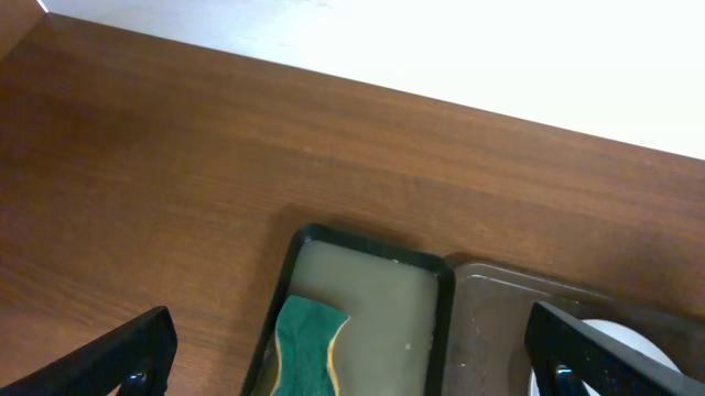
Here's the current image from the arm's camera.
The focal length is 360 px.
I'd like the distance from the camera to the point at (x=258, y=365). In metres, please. Approximately 0.369 m.
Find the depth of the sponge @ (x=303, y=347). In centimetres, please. Roughly 36.1 cm.
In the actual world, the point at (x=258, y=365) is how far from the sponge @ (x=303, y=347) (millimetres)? My estimate is 54 mm.
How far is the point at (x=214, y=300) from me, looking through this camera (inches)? Close to 15.7 in.
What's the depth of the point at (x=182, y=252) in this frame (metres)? The point at (x=182, y=252) sits about 0.421 m away.
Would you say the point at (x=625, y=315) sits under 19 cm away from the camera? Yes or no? No
